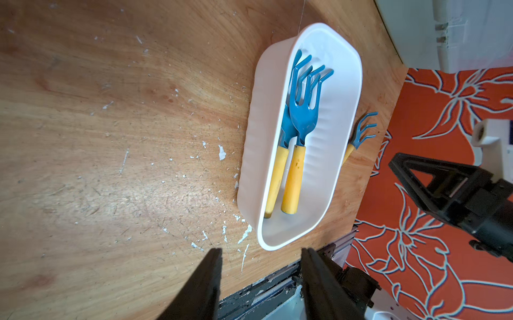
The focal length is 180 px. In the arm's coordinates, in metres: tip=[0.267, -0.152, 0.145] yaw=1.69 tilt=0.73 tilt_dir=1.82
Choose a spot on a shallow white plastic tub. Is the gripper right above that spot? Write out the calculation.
Shallow white plastic tub: at (319, 42)
Going straight down, the gripper lands at: (175, 170)
Gap right in the picture: about 0.158 m
Gap up in the picture: about 0.116 m
Picture right, in the arm's axes = (cos(yaw), sin(yaw)) = (cos(1.69), sin(1.69)) = (-0.119, 0.993)
Picture up, in the arm's axes = (-sin(yaw), cos(yaw)) = (-0.993, -0.119)
Move = gap right * picture right + gap up * picture up = 0.158 * (-0.119, 0.993) + 0.116 * (-0.993, -0.119) = (-0.134, 0.143) m
Target = tip + move = (0.267, -0.152) + (-0.134, 0.143) = (0.133, -0.009) m
Length of the move = sqrt((-0.134)^2 + 0.143^2) = 0.196 m
Lined up (within 0.02 m)? 0.196 >= 0.02, so no
